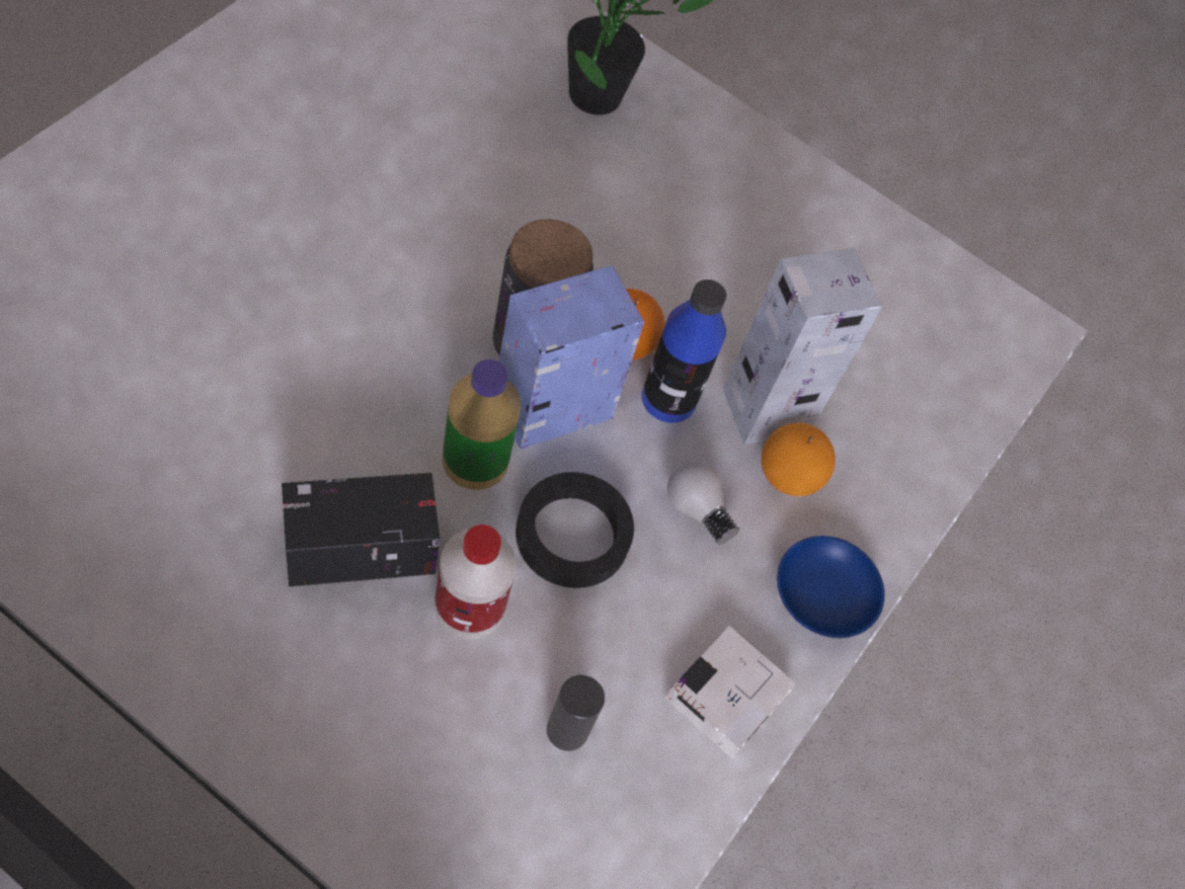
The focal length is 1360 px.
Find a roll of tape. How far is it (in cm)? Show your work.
Pixel: (590, 494)
Edges: (560, 586), (588, 474)
Apparent size = sqrt((588 - 560)^2 + (586 - 474)^2) = 115 px
Actual size ≈ 11.0 cm
Depth = focal length * actual size / apparent size = 1360 * 11.0 / 115 = 130.1 cm
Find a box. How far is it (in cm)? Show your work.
Pixel: (730, 690)
Edges: (698, 727), (762, 653)
Apparent size = sqrt((762 - 698)^2 + (727 - 653)^2) = 98 px
Actual size ≈ 8.7 cm
Depth = focal length * actual size / apparent size = 1360 * 8.7 / 98 = 120.7 cm
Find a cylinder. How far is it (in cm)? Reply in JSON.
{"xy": [575, 712], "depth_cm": 108.0}
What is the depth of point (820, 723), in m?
2.16
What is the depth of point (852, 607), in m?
1.26
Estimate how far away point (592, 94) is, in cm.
148.6
